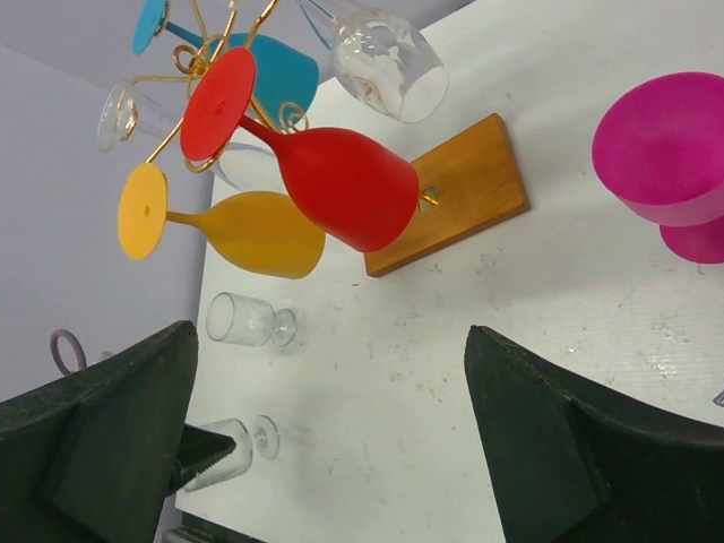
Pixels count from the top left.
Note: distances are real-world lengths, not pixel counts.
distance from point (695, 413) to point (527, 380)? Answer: About 37.7 centimeters apart.
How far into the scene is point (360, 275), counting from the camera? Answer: Its depth is about 65.9 centimeters.
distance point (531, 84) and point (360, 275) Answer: Around 30.6 centimeters.
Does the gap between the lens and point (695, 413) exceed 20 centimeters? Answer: yep
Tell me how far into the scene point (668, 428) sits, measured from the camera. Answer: 7.3 centimeters from the camera.
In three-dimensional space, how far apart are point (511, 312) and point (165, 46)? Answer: Best guess: 64.3 centimeters.
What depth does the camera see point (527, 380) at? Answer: 10.2 centimeters from the camera.
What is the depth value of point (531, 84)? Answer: That's 55.4 centimeters.
